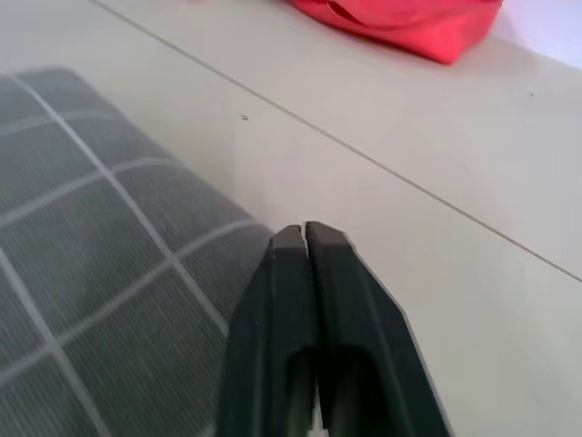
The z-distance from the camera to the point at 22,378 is 7.5 cm.
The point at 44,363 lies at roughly 7.7 cm from the camera.
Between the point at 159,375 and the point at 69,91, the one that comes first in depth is the point at 159,375.
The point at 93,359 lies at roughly 7.8 cm from the camera.
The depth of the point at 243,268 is 9.8 cm.
